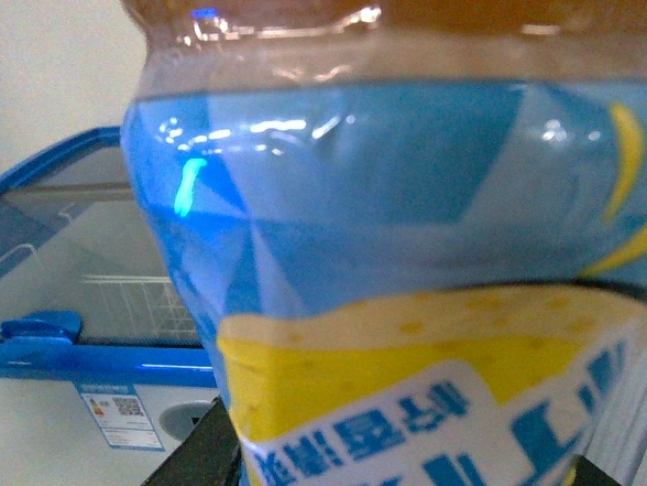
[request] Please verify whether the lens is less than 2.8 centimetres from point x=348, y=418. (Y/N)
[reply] N
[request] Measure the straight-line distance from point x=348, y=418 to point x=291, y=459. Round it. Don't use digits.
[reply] One centimetre
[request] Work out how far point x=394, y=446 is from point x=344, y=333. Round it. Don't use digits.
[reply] Two centimetres
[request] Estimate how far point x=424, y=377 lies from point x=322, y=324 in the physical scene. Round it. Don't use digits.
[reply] Two centimetres
